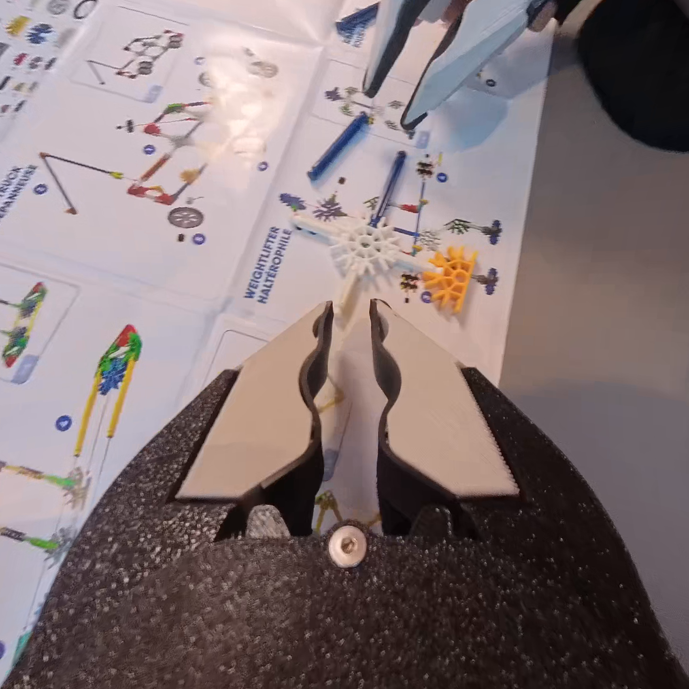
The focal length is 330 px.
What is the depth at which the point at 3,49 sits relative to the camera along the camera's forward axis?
201 millimetres

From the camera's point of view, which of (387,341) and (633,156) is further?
(633,156)

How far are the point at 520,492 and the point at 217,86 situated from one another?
0.847 feet

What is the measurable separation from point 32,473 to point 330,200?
0.19m

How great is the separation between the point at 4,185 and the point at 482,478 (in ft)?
0.86

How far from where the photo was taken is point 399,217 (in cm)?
18.4

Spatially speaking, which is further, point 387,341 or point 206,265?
point 206,265

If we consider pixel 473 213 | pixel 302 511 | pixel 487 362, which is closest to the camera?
pixel 302 511

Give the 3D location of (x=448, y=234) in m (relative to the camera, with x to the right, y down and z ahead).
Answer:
(0.060, -0.063, 0.182)

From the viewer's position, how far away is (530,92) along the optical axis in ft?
0.68

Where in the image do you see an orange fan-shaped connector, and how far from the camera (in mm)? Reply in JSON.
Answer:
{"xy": [453, 279], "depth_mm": 169}

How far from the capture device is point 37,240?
0.17m

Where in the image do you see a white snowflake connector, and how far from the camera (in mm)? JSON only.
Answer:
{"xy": [364, 243], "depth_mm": 179}

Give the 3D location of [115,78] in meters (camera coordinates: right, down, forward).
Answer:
(-0.137, -0.160, 0.200)

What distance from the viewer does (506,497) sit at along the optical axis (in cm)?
6.3

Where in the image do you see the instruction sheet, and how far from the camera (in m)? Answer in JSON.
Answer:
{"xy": [221, 271], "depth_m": 0.173}

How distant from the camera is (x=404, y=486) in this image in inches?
2.79

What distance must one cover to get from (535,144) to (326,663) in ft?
0.85

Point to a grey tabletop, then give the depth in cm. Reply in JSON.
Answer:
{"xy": [600, 330], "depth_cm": 17.0}

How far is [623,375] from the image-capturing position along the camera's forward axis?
0.16m

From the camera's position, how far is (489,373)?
0.16 meters
